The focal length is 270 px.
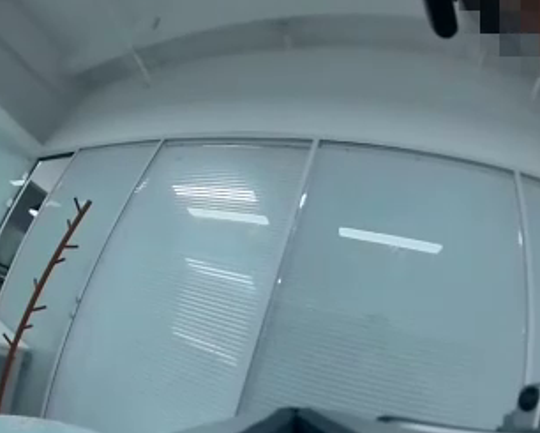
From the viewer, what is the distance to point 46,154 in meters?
2.53

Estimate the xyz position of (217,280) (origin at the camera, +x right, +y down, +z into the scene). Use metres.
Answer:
(-0.245, 0.291, 1.201)

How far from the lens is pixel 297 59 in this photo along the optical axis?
6.752ft

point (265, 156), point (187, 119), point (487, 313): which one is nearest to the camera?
point (487, 313)

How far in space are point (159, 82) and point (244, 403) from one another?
109.45 inches

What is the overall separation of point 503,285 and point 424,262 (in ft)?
1.22

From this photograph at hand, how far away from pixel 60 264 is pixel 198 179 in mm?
1117

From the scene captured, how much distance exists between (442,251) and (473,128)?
33.59 inches

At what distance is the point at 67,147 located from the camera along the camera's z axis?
239.1 centimetres

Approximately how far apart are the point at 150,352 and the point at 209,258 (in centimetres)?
53.1

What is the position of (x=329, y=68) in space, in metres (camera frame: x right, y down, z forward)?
(0.419, -1.105, 1.892)

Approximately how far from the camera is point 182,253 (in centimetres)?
133.0

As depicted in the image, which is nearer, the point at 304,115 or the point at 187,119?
the point at 304,115

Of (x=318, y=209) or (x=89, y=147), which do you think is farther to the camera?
(x=89, y=147)

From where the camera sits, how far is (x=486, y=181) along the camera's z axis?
116.1 cm

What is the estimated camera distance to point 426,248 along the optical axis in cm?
105.3

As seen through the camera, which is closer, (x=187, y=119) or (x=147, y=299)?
(x=147, y=299)

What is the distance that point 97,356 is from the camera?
43.88 inches

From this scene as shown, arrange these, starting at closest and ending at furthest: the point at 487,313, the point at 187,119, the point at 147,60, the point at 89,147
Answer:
the point at 487,313 < the point at 187,119 < the point at 89,147 < the point at 147,60

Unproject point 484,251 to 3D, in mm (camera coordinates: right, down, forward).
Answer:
(946, 113, 977)

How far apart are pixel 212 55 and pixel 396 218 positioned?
2273mm

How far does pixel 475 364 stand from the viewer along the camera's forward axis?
0.74 metres

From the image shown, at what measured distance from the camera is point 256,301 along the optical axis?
110.2 cm
